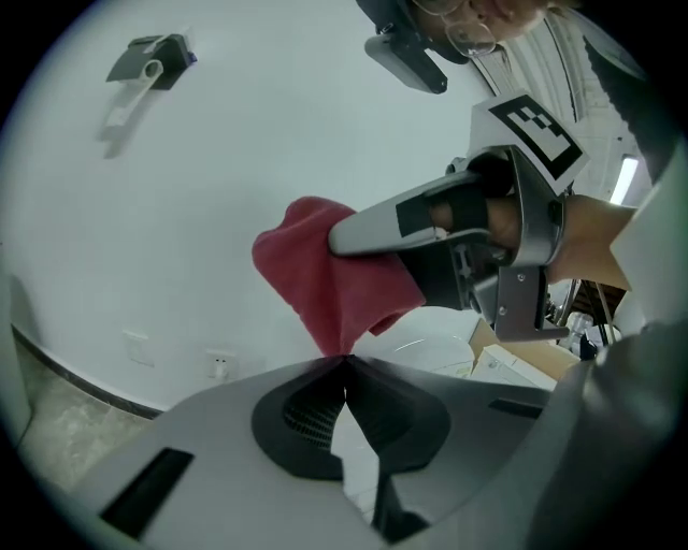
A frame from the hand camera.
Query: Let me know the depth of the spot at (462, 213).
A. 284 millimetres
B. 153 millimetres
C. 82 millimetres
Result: C
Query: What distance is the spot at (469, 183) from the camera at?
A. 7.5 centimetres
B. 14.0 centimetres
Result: A
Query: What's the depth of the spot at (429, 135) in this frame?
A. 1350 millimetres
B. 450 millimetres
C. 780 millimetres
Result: B
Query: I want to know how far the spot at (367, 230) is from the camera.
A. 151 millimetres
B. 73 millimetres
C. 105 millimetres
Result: C
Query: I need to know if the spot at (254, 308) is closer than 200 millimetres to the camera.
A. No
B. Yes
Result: A
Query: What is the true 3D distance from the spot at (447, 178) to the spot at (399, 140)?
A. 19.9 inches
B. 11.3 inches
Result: A
